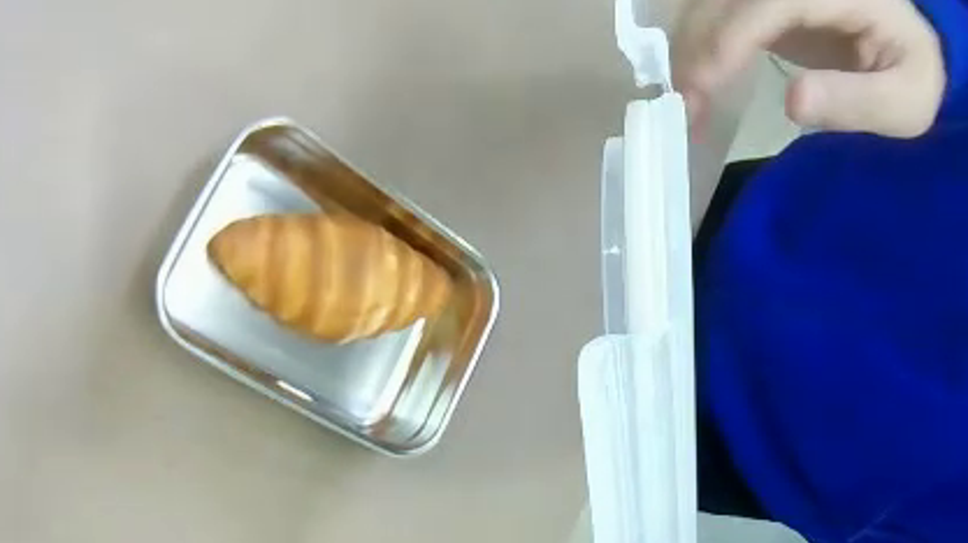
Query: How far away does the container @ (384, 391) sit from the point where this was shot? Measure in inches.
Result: Around 20.0 inches.
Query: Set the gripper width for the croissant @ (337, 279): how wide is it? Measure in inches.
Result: Best guess: 2.6 inches.
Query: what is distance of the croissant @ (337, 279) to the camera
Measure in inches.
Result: Maybe 17.0 inches.
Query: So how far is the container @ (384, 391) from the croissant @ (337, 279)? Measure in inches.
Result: 3.8 inches or so.
